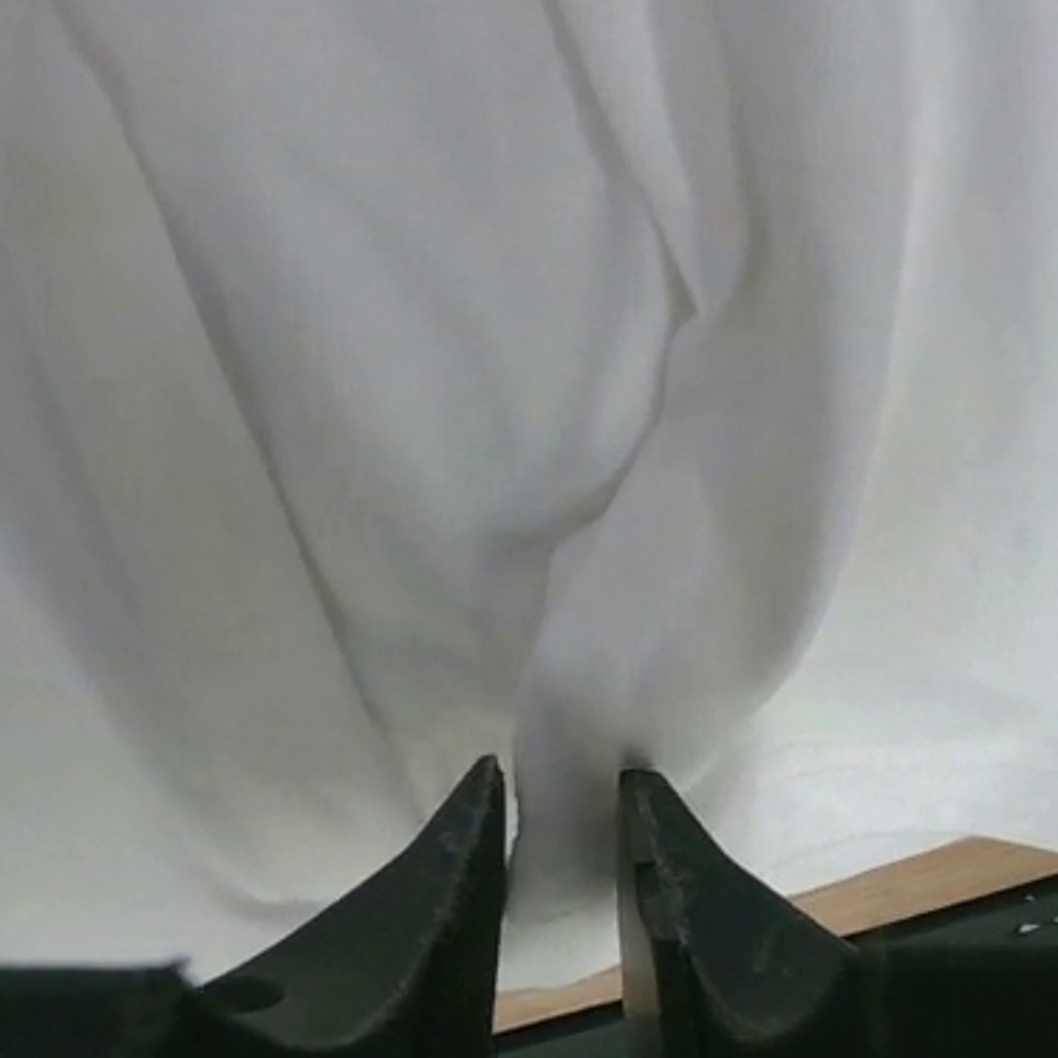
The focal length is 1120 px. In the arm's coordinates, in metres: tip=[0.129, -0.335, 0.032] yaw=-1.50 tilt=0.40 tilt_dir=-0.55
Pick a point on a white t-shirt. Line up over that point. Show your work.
White t-shirt: at (250, 397)
Where the gripper would land: (557, 768)
Offset right in the picture ≈ -0.033 m
Offset up in the picture ≈ 0.051 m
Picture right, in the arm's axes = (cos(yaw), sin(yaw)) = (cos(-1.50), sin(-1.50)) = (0.071, -0.997)
Picture up, in the arm's axes = (-sin(yaw), cos(yaw)) = (0.997, 0.071)
Move = offset right * picture right + offset up * picture up = -0.033 * (0.071, -0.997) + 0.051 * (0.997, 0.071) = (0.049, 0.037) m
Goal = tip + move = (0.129, -0.335) + (0.049, 0.037) = (0.178, -0.298) m
Length of the move = sqrt(0.049^2 + 0.037^2) = 0.061 m
Lined up to begin with (within 0.02 m)? 0.061 >= 0.02, so no
